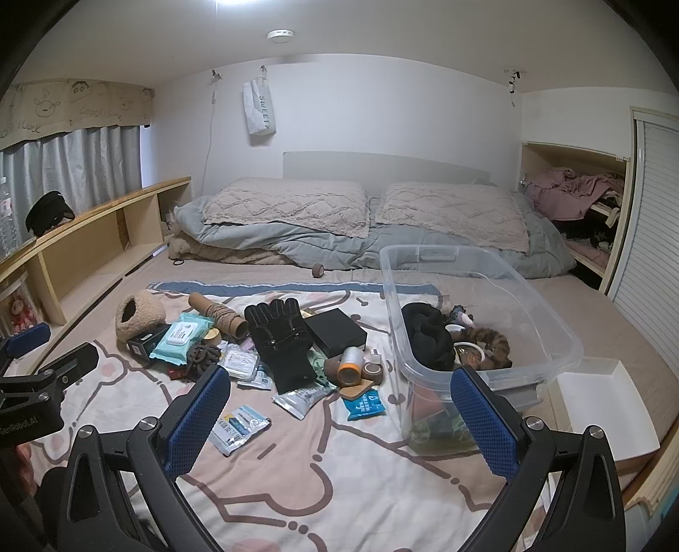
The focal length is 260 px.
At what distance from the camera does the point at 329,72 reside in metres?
0.98

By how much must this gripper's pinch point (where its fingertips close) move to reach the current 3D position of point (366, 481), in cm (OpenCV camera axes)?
(3.4, 22.4, 16.1)

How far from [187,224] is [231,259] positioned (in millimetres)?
232

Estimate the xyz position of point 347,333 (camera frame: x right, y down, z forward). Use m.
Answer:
(0.013, 0.085, 0.531)

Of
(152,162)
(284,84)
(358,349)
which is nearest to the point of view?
(358,349)

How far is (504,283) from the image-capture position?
1.460 ft

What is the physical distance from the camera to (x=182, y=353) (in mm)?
441

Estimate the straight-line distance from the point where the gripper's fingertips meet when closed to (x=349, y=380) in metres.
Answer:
0.34

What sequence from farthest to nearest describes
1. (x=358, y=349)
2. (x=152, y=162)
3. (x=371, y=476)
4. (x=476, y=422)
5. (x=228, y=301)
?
(x=152, y=162) > (x=228, y=301) > (x=358, y=349) > (x=371, y=476) > (x=476, y=422)

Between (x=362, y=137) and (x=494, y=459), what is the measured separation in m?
1.38

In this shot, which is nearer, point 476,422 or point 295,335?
point 476,422

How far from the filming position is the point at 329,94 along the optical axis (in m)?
1.04

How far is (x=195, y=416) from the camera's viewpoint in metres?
0.07

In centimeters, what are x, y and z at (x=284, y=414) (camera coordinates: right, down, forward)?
(-9.3, 20.3, 39.5)

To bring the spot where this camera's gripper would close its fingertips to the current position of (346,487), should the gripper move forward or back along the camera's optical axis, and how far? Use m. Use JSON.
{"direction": "forward", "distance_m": 0.153}

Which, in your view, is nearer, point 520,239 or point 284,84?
point 520,239

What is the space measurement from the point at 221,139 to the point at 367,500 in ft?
5.07

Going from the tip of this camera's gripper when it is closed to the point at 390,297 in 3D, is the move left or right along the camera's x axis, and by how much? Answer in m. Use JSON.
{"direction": "right", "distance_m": 0.068}

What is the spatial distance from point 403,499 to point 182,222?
106.8 cm

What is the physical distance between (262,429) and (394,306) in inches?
10.97

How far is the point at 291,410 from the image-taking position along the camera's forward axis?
0.40 metres

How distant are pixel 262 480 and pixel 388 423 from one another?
8.46 inches

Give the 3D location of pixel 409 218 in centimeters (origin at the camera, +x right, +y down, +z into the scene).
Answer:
(26.4, -28.1, 95.9)

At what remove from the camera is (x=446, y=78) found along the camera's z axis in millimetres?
971

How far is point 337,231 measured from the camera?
3.071 feet

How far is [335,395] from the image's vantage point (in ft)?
1.44

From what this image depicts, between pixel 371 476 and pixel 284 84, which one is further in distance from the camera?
pixel 284 84
